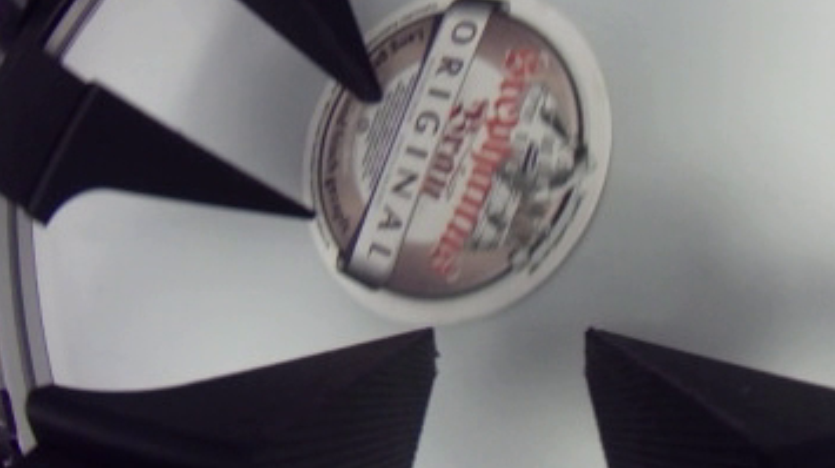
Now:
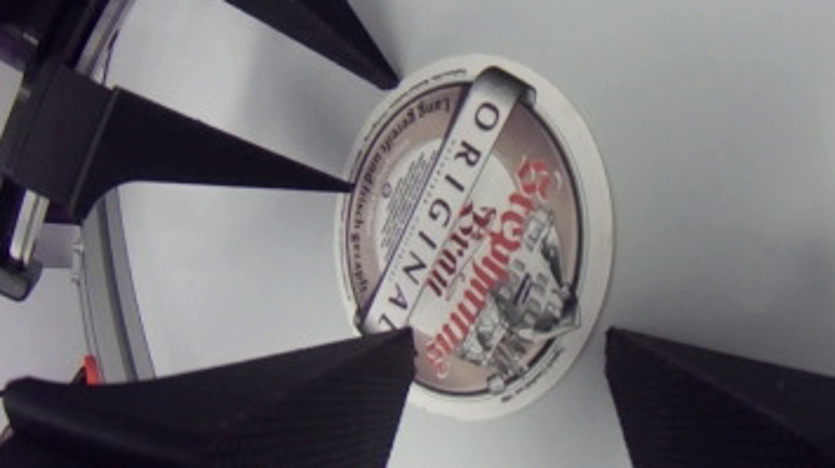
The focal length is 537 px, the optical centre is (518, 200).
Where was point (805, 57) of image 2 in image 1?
[766, 306]
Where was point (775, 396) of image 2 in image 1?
on the gripper
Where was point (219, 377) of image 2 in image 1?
on the gripper
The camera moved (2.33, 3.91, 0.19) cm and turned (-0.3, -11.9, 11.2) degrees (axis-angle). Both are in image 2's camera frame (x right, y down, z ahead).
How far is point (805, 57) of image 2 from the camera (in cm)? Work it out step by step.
In image 1: (766, 306)
Lens distortion: too large to triangulate
Depth: about 9.5 cm
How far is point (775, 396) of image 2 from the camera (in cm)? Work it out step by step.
In image 1: it moves with the camera, so can't triangulate
Depth: about 7.0 cm
